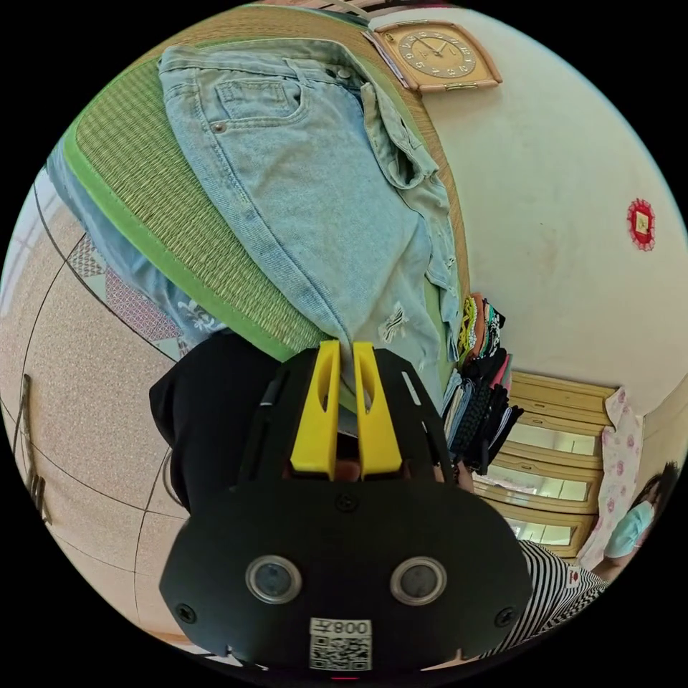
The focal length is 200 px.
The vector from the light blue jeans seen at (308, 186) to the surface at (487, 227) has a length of 89.4 cm.
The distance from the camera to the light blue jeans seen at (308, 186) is 15.0 cm.
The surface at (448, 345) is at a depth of 63.9 cm.
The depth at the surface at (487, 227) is 64.6 cm.
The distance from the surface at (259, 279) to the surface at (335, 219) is 10.4 cm.
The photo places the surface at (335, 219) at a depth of 18.0 cm.
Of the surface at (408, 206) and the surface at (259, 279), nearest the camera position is the surface at (259, 279).
